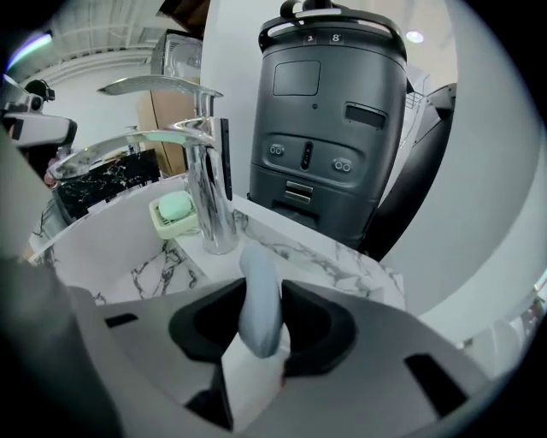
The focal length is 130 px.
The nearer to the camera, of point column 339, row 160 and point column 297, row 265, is point column 297, row 265.
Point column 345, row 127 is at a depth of 28.6 centimeters.
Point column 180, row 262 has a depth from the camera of 27.0 centimeters.
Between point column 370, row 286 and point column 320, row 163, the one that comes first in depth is point column 370, row 286.
